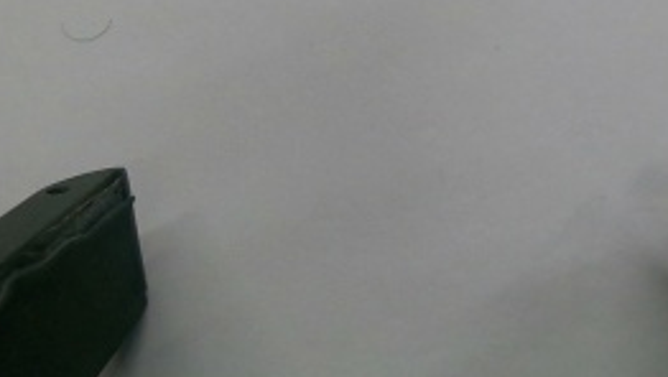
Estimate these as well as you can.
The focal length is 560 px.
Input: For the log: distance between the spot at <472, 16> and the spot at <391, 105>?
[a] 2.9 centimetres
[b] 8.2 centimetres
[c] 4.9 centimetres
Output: [a]
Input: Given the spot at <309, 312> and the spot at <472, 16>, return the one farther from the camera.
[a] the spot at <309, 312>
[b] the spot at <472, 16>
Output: [b]
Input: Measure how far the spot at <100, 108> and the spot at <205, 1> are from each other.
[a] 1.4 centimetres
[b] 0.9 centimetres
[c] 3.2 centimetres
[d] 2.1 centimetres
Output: [c]
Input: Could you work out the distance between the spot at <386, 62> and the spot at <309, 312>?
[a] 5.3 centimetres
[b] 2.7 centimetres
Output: [a]
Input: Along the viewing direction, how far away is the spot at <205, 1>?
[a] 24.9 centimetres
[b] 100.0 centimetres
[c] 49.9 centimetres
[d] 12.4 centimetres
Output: [d]
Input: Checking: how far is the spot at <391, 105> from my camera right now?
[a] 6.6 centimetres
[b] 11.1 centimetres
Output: [b]
